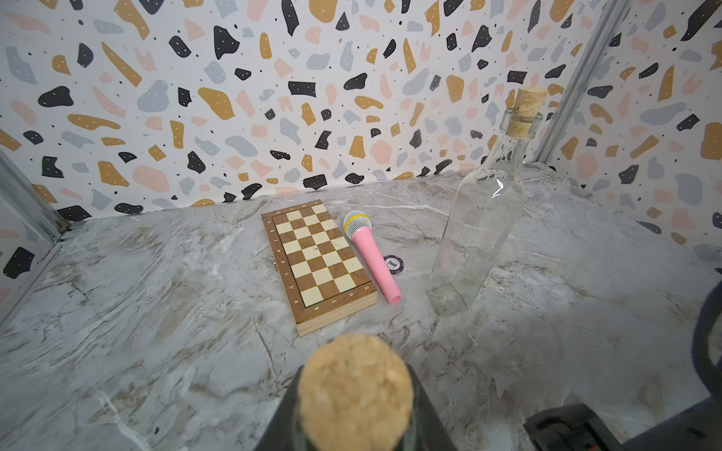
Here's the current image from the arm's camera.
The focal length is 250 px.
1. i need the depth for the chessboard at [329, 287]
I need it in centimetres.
Estimated at 36.5 centimetres.
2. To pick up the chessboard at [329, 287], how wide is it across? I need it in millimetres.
Approximately 119 millimetres.
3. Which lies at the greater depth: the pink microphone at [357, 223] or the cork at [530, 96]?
The pink microphone is further away.
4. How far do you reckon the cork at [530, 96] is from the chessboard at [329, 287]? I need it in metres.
Just about 0.299 metres.
